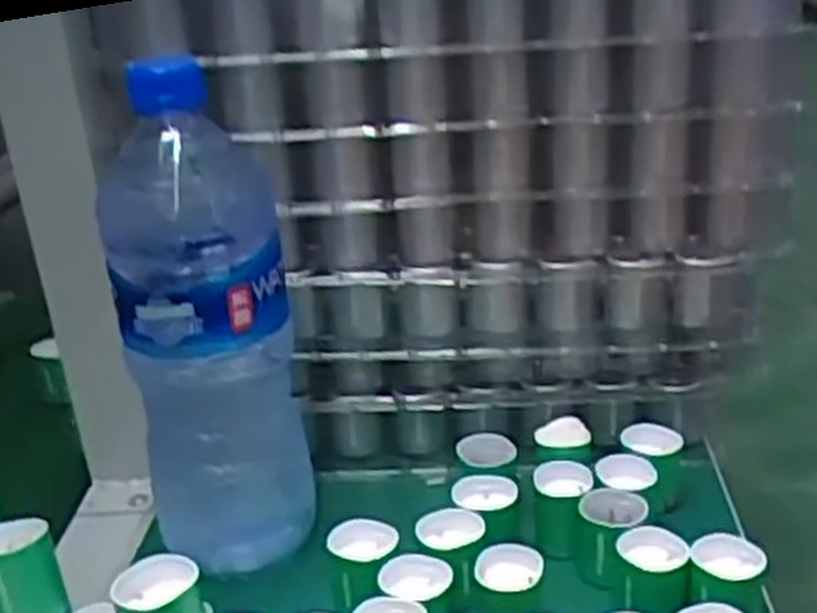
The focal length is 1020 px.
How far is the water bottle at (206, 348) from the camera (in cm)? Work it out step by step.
Edge pixels: (157, 59), (259, 569)
Physical size: about 23.2 cm
Size in pixels = sqrt((259 - 157)^2 + (569 - 59)^2) = 520 px
Distance = focal length * physical size / size in pixels = 1020 * 23.2 / 520 = 45.5 cm
